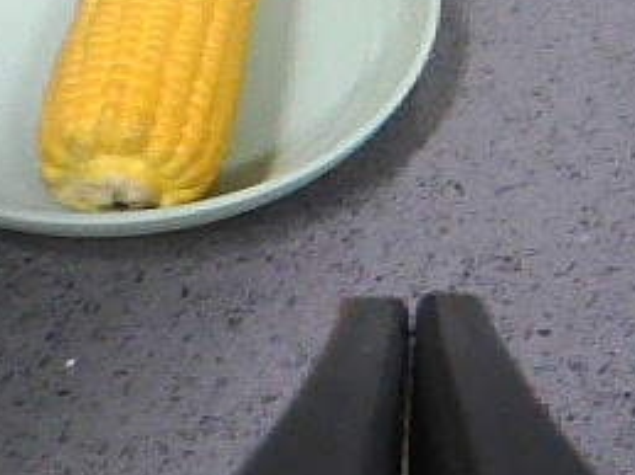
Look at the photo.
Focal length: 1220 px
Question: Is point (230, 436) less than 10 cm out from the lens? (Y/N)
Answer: N

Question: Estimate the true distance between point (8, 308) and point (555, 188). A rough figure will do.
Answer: Roughly 16 cm

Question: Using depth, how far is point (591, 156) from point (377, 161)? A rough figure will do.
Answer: Roughly 7 cm

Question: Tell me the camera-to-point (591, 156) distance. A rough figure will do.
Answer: Roughly 37 cm

